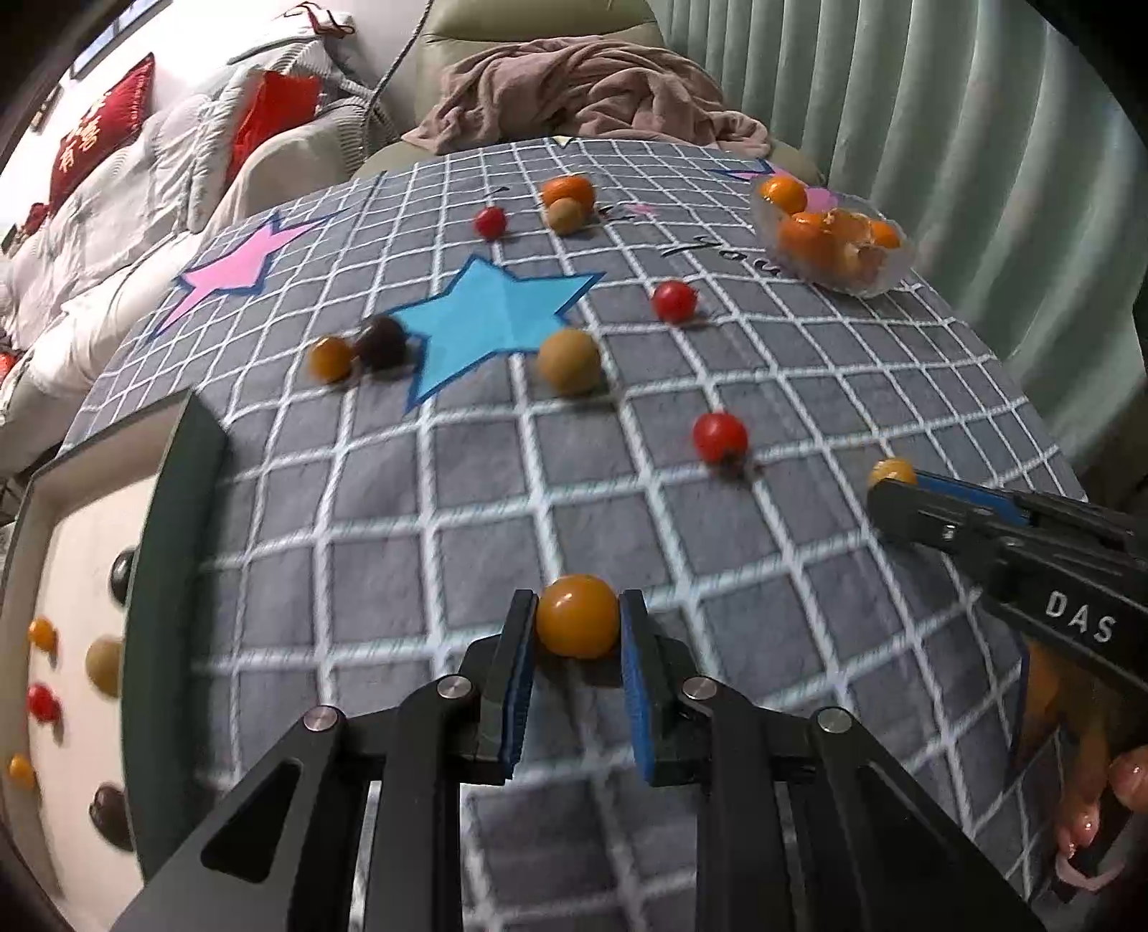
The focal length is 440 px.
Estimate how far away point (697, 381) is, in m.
0.183
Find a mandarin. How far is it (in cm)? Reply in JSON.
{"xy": [569, 191], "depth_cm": 25.6}
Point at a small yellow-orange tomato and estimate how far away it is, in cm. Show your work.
Pixel: (578, 630)
Edges: (577, 573), (577, 659)
Span in the image = 659 - 573 = 86 px
True span ~ 2.3 cm
Distance = focal length * true span / span in the image = 440 * 2.3 / 86 = 11.8 cm
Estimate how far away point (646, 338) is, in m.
0.199
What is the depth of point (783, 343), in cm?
20.2
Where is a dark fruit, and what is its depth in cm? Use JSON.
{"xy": [383, 342], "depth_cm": 17.9}
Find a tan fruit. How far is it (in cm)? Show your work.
Pixel: (569, 360)
Edges: (561, 330), (576, 398)
Span in the image = sqrt((576 - 561)**2 + (398 - 330)**2) = 70 px
True span ~ 2.8 cm
Distance = focal length * true span / span in the image = 440 * 2.8 / 70 = 17.6 cm
